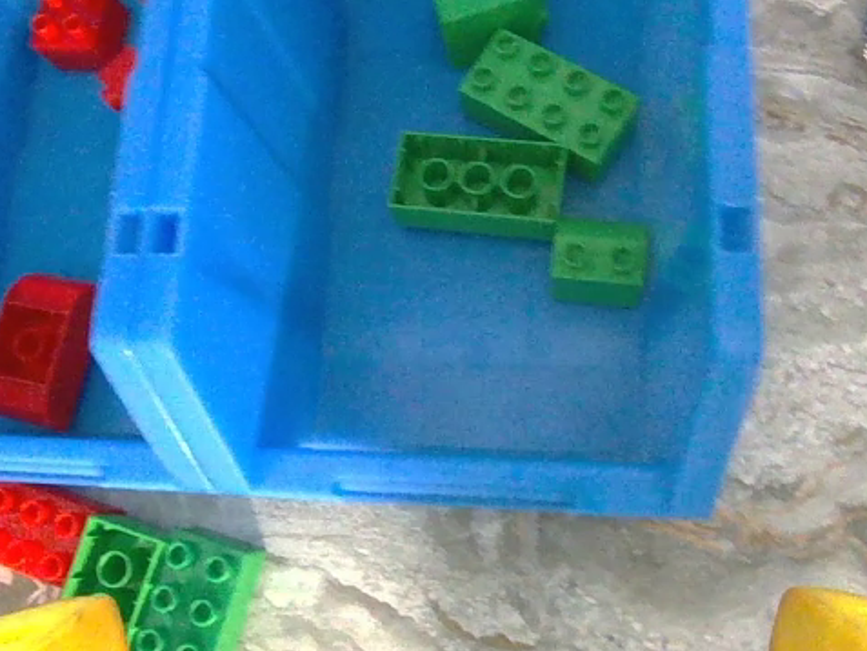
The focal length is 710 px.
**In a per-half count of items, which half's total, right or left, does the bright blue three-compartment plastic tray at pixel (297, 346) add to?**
left

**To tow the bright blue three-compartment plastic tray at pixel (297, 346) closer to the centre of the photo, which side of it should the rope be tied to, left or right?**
right

